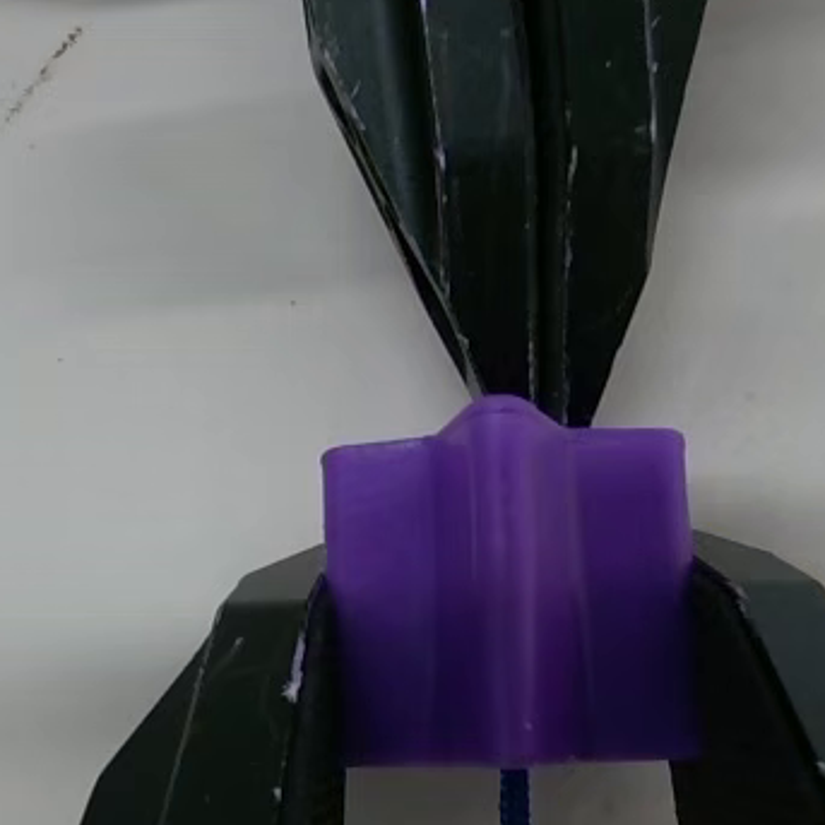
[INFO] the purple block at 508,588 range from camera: 75 mm.
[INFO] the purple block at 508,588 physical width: 31 mm.
